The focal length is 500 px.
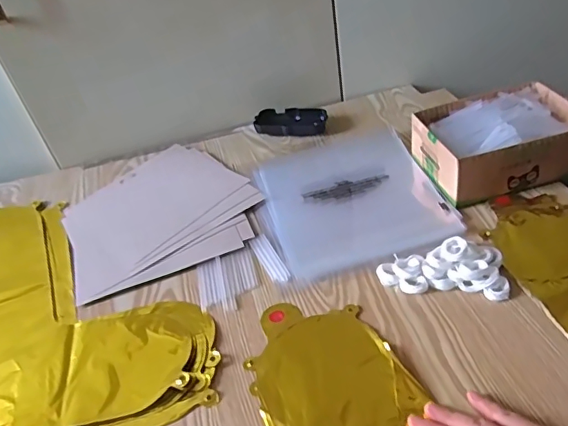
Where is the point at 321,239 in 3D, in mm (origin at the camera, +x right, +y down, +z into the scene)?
(46, 32, 596)

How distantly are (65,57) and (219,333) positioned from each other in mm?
449

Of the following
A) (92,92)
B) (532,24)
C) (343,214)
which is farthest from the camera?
(532,24)

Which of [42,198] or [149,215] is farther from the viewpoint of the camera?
[42,198]

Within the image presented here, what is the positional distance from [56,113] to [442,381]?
0.628 metres

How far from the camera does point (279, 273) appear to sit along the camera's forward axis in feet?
1.830

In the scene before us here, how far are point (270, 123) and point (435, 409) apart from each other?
0.505 meters

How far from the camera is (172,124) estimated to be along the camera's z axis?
79.3cm

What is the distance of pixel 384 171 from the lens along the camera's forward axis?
0.666 metres

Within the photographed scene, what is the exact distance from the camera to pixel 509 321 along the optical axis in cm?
46.4

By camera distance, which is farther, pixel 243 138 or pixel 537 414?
pixel 243 138

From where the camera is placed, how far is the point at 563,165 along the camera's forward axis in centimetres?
58.0

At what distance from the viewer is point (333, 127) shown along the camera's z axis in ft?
2.586

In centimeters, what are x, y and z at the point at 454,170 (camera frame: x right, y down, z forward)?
(19.7, -4.9, 56.4)

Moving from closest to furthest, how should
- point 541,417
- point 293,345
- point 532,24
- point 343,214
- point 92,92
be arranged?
point 541,417 < point 293,345 < point 343,214 < point 92,92 < point 532,24

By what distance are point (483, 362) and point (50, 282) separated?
1.599ft

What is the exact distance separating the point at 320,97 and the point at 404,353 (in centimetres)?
49.9

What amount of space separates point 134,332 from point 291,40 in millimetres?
498

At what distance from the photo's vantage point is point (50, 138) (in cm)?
76.2

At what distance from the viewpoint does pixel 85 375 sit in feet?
1.618

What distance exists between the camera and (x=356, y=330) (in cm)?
47.9

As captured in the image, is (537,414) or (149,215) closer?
(537,414)

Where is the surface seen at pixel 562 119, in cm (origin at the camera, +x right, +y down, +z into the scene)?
(34.9, -11.8, 60.5)
